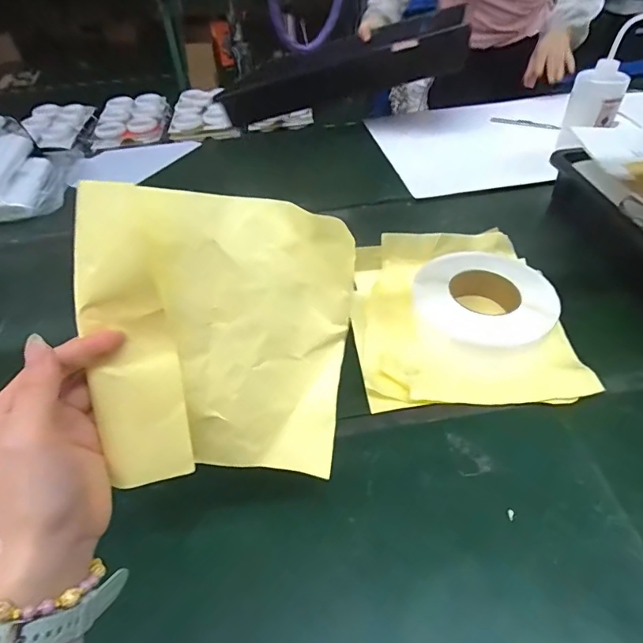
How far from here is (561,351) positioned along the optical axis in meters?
0.499

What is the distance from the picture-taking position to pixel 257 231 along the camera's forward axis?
0.907 feet

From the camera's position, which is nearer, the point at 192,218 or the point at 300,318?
the point at 192,218

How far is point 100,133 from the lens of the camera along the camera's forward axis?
2.287 meters

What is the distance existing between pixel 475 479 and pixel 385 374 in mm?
138

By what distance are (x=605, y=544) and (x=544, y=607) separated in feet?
0.246

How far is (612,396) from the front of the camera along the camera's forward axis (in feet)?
1.465

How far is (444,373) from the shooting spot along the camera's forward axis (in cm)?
48.3

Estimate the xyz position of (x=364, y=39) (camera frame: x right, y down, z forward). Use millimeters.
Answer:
(108, -706, 1146)

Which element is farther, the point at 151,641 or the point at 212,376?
the point at 151,641

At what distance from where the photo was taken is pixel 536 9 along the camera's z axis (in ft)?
4.167

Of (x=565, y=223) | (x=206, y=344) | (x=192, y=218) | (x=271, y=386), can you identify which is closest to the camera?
(x=192, y=218)

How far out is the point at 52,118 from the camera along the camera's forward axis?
7.786 feet

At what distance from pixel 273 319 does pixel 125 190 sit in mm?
115

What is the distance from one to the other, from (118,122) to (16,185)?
1.748 metres

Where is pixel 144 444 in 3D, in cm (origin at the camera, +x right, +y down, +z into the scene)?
(-11.1, 7.7, 28.8)

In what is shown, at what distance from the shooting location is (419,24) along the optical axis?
1125mm

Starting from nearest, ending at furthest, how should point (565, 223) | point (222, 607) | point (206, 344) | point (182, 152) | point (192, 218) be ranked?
point (192, 218), point (206, 344), point (222, 607), point (565, 223), point (182, 152)

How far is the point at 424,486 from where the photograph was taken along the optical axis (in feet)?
1.348

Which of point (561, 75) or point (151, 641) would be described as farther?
point (561, 75)

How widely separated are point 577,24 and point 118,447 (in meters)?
1.294

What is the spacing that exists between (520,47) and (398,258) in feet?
3.689

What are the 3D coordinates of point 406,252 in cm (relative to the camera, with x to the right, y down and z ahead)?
(11.9, -9.7, 63.8)
